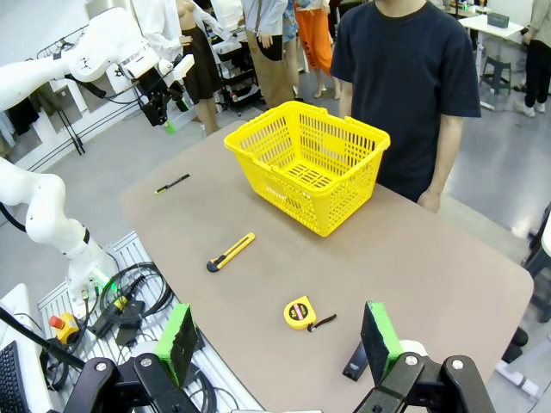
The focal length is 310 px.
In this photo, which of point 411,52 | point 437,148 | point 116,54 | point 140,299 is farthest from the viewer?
point 140,299

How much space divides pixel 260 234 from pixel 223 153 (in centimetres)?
42.5

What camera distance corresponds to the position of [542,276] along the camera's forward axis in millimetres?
1334

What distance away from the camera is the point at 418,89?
0.68m

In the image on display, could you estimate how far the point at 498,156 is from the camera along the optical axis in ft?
7.04

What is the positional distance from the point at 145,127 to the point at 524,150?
4.13m

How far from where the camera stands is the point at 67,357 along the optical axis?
1.745 feet

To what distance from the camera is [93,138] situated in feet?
12.43

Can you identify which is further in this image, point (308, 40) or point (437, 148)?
point (308, 40)

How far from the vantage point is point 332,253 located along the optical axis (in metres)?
0.71

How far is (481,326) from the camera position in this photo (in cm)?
50.7

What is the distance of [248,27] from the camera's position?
6.447 feet

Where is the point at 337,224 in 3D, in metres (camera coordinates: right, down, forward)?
(0.146, 0.019, 0.733)

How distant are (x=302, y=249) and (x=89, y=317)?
0.69 metres

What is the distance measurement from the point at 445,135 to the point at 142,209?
0.94 m

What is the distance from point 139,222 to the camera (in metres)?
0.92

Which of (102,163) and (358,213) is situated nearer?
(358,213)

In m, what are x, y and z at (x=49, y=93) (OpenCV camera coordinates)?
(-2.957, -1.606, 3.106)

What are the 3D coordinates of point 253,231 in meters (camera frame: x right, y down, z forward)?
(-0.056, 0.041, 0.803)

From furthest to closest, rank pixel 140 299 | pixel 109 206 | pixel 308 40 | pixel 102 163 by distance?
pixel 102 163 → pixel 308 40 → pixel 109 206 → pixel 140 299

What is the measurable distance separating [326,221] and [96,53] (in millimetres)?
636

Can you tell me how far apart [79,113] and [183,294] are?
409.6 cm

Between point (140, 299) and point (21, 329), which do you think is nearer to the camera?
point (21, 329)
